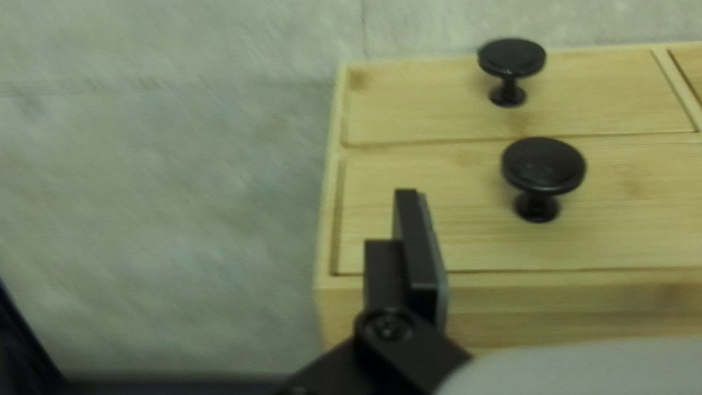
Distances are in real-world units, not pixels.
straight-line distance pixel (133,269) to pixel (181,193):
4 inches
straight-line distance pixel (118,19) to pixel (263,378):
14 inches
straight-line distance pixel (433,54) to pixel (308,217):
6 inches
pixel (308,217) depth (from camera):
17 inches
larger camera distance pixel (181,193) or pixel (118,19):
pixel (181,193)
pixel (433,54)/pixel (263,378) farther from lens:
pixel (263,378)
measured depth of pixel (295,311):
20 inches
